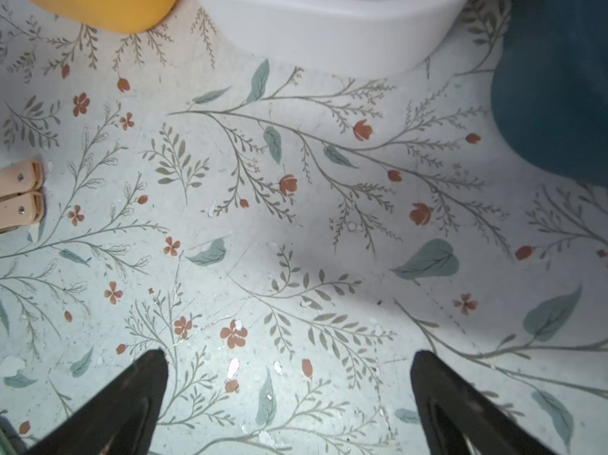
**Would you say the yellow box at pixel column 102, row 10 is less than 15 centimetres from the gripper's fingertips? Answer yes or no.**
No.

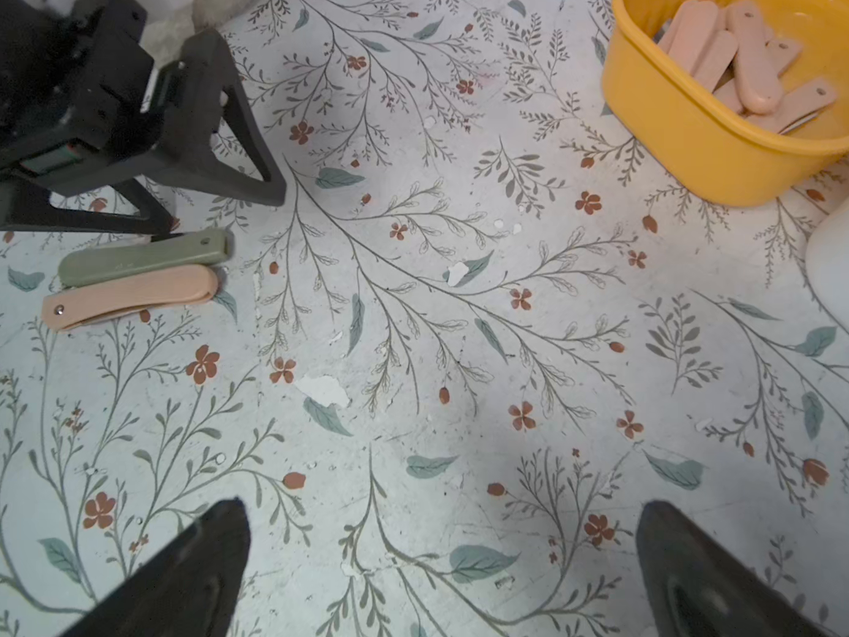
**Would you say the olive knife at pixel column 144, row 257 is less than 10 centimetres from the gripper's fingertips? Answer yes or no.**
No.

